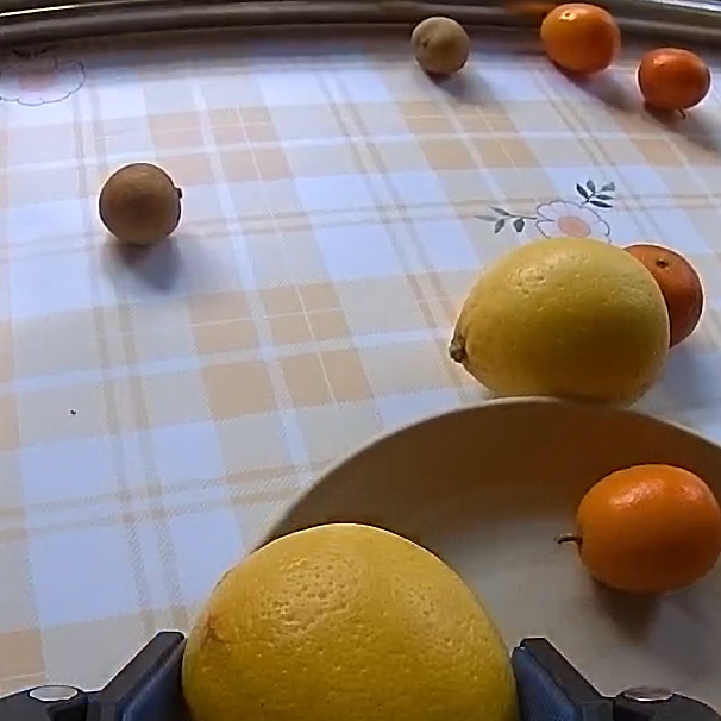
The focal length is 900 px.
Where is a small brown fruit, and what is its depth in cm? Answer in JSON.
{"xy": [136, 199], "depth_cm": 27.7}
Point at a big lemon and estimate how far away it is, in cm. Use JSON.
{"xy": [348, 682], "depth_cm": 11.6}
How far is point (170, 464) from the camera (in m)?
0.247
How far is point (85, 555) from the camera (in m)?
0.227
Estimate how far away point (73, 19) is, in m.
0.351
